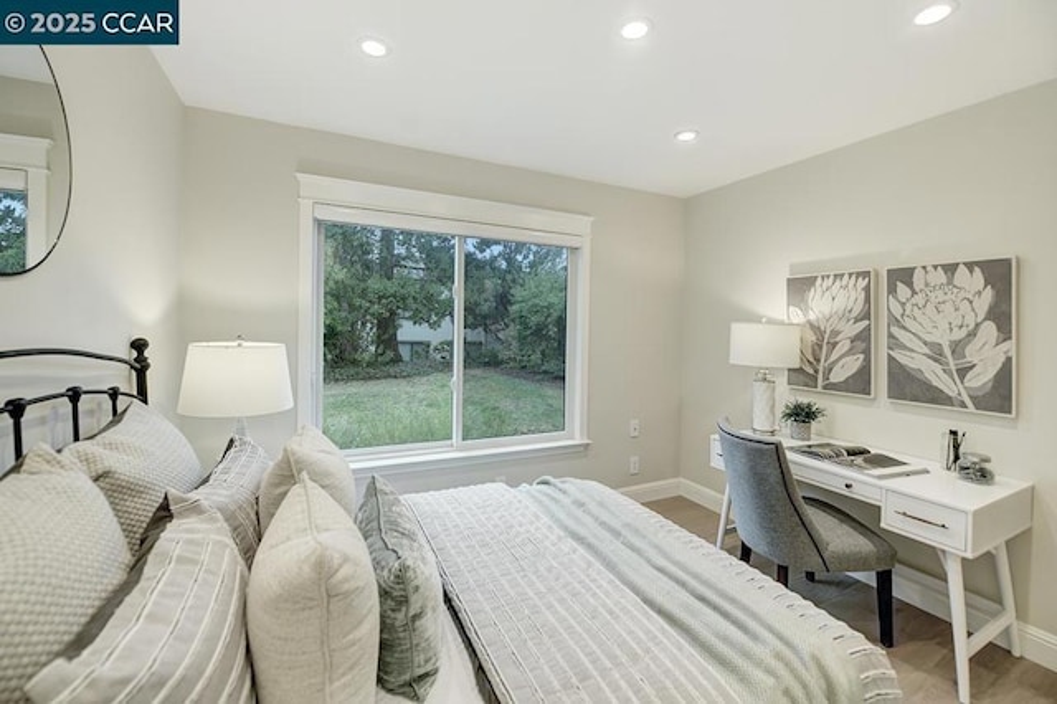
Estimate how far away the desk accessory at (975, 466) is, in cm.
211.1
